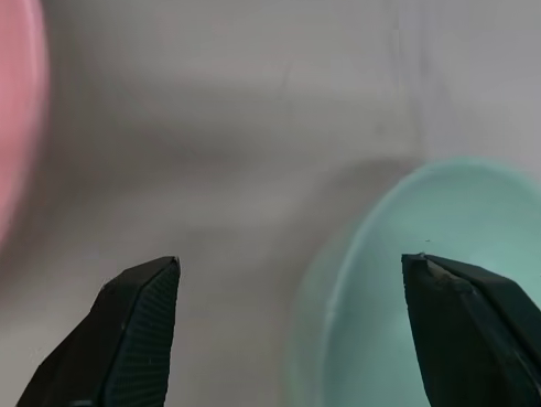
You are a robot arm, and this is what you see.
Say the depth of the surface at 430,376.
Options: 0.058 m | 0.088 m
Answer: 0.088 m
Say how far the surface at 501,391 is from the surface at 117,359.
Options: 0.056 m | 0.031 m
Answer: 0.056 m
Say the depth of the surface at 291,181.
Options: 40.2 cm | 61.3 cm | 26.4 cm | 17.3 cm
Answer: 17.3 cm
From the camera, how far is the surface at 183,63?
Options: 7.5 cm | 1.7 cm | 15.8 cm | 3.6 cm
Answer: 15.8 cm
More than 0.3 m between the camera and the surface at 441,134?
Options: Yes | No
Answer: No
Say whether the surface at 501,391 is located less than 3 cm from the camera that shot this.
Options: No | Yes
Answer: No
